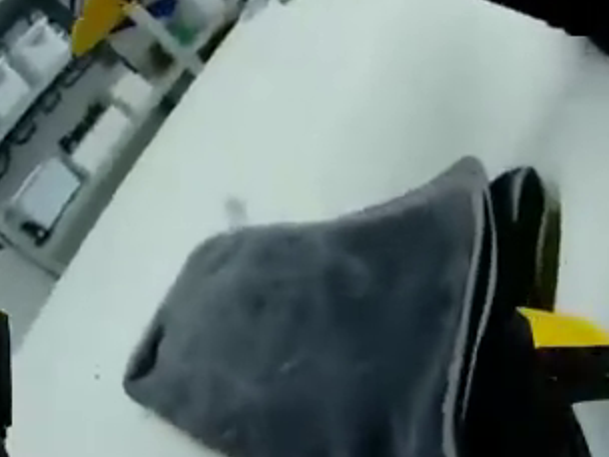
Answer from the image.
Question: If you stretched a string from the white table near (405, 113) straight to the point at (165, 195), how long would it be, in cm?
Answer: That's roughly 49.8 centimetres.

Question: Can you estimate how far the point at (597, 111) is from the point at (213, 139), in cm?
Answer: approx 62.9 centimetres

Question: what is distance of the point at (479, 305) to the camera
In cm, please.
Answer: Roughly 16.5 centimetres.

